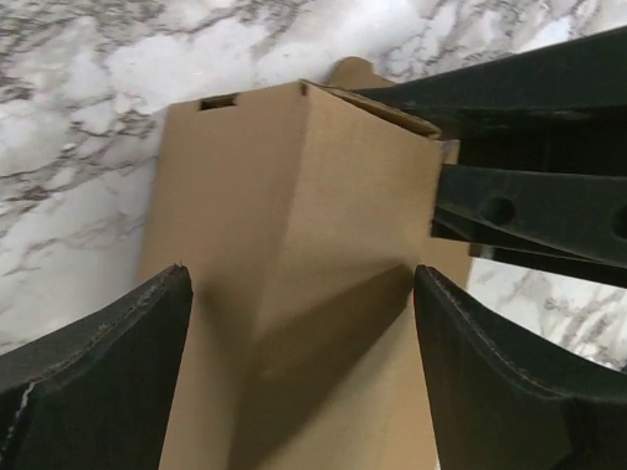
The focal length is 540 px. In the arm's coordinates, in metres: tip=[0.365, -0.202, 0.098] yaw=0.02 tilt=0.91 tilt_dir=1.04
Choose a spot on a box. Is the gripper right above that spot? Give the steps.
Box: at (297, 179)
Going straight down, the gripper lands at: (300, 277)
Error right in the picture ≈ -0.009 m
Error up in the picture ≈ 0.028 m
Picture right, in the arm's axes = (cos(yaw), sin(yaw)) = (cos(0.02), sin(0.02)) = (1.000, 0.020)
Picture up, in the arm's axes = (-sin(yaw), cos(yaw)) = (-0.020, 1.000)
Move = error right · picture right + error up · picture up = -0.009 · (1.000, 0.020) + 0.028 · (-0.020, 1.000) = (-0.010, 0.028) m
Goal = tip + move = (0.365, -0.202) + (-0.010, 0.028) = (0.355, -0.174) m
Length of the move = √((-0.010)² + 0.028²) = 0.030 m
Lined up (within 0.02 m)? 0.030 ≥ 0.02, so no
